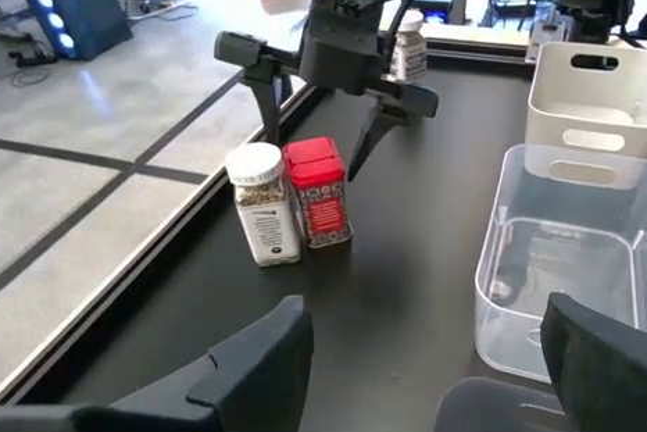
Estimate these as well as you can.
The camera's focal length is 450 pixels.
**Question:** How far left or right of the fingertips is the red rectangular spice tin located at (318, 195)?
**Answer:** 2.8 in to the left

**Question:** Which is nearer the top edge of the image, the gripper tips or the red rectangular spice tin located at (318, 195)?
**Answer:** the red rectangular spice tin located at (318, 195)

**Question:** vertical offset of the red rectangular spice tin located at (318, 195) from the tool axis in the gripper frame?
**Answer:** 1.8 in down

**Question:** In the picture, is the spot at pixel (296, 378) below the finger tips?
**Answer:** yes

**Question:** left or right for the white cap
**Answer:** left

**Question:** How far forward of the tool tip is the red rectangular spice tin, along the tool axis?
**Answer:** approximately 12.0 in

